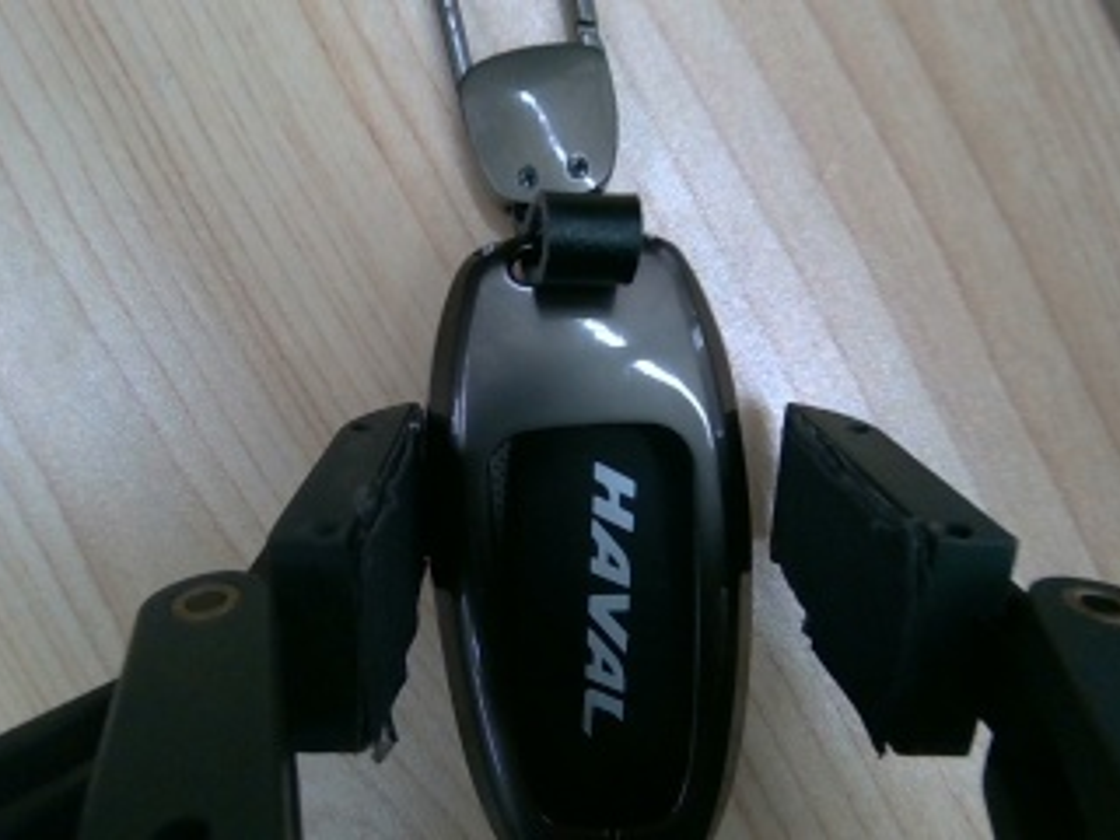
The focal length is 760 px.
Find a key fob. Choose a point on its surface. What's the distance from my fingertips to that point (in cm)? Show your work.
Where the fingertips would meet: pixel (597, 463), depth ≈ 11.2 cm
Key fob: pixel (586, 505), depth ≈ 8.5 cm
Ahead = object depth - fingertip depth = 8.5 - 11.2 = -2.7 cm
Right of the fingertips ≈ -0.3 cm
Down from the fingertips ≈ 0.3 cm
Straight-line distance = √(ahead² + right² + down²) = √((-2.7)² + (-0.3)² + 0.3²) = 2.7 cm
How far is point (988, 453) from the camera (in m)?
0.113
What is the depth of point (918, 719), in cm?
7.0
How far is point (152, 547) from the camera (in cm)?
11.2
